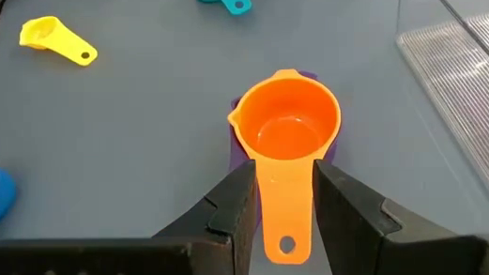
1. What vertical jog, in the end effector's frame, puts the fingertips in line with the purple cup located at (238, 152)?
3.8 cm down
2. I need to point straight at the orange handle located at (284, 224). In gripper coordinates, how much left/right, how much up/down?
0.2 cm right and 6.4 cm down
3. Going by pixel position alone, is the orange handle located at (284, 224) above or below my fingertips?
Below
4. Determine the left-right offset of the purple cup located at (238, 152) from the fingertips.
2.9 cm left
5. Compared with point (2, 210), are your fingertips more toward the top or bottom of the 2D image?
Top
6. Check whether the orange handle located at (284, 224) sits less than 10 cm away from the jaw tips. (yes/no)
Yes
